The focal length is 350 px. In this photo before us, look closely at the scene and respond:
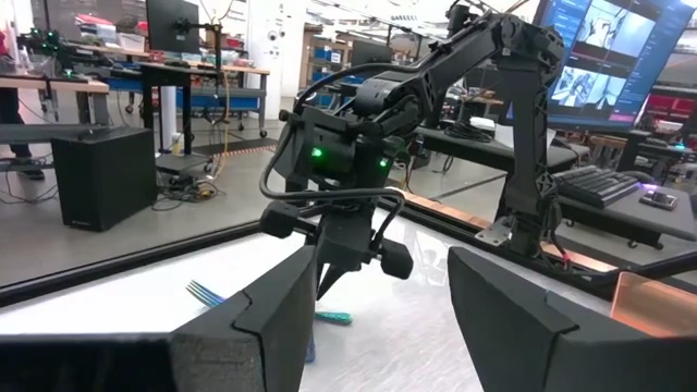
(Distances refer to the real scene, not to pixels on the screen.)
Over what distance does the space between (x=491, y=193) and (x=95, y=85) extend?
11.938ft

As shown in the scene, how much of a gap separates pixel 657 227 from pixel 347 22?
517.3cm

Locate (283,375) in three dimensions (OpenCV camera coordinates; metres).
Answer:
(-0.014, 0.035, 0.070)

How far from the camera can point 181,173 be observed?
3.09m

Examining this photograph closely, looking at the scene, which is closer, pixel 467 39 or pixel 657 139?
pixel 467 39

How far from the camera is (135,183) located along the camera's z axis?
2424 mm

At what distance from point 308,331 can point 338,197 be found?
279mm

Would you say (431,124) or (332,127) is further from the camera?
(431,124)

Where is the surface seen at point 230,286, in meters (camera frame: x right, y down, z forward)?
(-0.163, 0.118, 0.474)

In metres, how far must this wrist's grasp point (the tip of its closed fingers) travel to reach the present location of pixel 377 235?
0.31

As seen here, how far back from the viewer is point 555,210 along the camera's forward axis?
613 mm

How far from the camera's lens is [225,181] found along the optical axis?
3332 millimetres

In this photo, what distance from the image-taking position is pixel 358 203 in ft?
1.28

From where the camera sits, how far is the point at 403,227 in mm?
750

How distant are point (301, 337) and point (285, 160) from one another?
284 millimetres

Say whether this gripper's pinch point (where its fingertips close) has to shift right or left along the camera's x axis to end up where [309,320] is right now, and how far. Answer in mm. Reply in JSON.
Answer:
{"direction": "left", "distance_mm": 21}

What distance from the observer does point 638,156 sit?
3.39 m

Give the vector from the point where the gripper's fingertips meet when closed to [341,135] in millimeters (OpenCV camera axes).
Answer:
(-21, -85, 257)

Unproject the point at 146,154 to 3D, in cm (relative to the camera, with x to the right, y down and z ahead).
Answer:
(-146.3, -32.3, 249.9)

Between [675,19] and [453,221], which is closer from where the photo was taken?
[453,221]

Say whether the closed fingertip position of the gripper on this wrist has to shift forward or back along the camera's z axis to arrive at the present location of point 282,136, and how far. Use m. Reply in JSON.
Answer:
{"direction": "forward", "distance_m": 0.255}

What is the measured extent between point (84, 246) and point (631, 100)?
8.679 feet

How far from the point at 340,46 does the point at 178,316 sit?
548.8 cm

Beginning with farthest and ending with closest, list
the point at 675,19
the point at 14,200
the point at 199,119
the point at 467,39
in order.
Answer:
the point at 199,119
the point at 14,200
the point at 675,19
the point at 467,39

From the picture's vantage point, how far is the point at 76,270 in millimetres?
441

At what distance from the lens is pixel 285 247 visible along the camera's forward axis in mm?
596

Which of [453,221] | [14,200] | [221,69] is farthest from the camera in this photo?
[221,69]
